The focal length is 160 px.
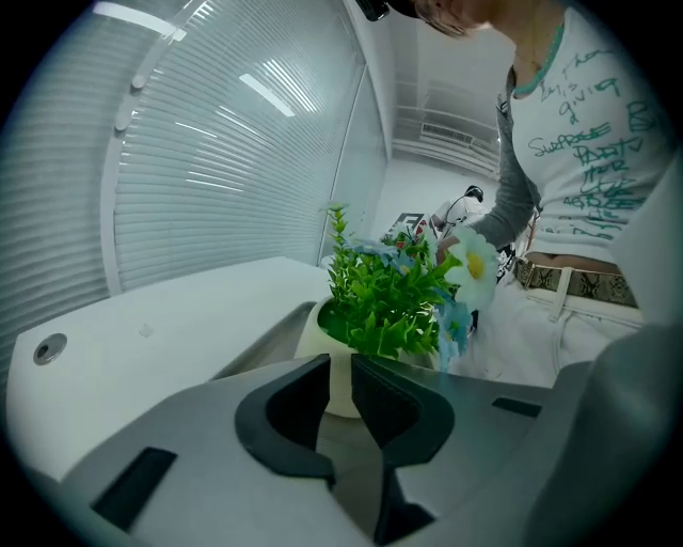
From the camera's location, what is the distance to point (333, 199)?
1.130m

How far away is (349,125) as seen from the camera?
93.6cm

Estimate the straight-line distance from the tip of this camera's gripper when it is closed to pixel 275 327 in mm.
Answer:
149

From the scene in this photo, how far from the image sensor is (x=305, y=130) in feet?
2.043

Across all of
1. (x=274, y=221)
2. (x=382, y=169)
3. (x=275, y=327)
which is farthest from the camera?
(x=382, y=169)

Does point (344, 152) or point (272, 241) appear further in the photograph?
point (344, 152)

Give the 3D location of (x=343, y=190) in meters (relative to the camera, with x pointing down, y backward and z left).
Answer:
(-0.686, -1.230, -0.010)

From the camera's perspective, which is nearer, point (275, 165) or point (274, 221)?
point (275, 165)

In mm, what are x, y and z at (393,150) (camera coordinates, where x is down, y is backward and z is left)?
(-2555, -2742, -1052)

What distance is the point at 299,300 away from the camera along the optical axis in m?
0.347

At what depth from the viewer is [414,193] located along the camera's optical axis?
2.804 metres

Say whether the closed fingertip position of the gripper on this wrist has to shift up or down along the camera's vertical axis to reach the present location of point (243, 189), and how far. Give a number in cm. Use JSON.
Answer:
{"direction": "up", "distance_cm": 35.7}

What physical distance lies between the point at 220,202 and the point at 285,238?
0.394 m

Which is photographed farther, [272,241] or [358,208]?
[358,208]

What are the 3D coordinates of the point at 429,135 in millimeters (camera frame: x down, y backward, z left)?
(-2369, -2023, -1486)

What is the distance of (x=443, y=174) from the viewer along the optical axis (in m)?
2.595

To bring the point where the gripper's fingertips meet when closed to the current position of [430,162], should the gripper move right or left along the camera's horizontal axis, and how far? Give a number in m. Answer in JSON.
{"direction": "right", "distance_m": 1.777}

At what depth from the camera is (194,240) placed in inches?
15.11

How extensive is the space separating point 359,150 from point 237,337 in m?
1.654

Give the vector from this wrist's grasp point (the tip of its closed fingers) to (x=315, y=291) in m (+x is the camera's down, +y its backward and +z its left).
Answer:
(-0.010, -0.308, 0.078)

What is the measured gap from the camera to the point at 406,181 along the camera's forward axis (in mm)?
2804

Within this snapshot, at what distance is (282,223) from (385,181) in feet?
9.641

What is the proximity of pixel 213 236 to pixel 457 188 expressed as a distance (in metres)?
3.776

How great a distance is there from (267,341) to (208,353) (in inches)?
3.10

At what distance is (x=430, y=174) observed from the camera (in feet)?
8.733

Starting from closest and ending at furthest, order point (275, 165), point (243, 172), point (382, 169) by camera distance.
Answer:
point (243, 172) → point (275, 165) → point (382, 169)

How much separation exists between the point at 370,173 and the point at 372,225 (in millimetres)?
1273
